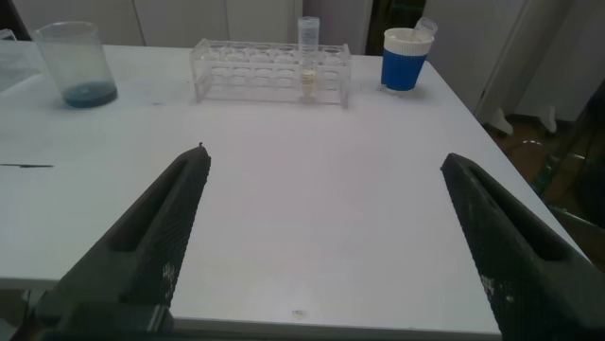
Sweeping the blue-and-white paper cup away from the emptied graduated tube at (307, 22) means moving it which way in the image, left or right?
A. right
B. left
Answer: A
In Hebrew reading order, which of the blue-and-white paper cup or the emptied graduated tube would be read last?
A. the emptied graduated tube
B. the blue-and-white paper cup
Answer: A
